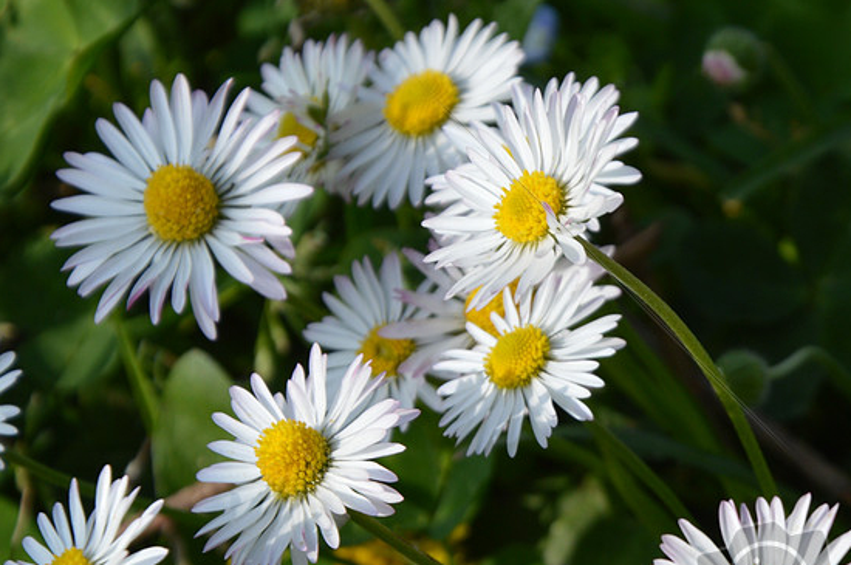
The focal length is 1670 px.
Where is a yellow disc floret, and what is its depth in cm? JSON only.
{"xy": [293, 457], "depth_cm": 15.4}
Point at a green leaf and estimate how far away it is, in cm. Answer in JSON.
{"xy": [187, 420], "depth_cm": 19.1}
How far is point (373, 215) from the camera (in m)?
0.224
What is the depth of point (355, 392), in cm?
15.7
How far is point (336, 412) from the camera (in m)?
0.158
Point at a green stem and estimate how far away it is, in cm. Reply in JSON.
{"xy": [697, 355], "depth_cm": 14.8}
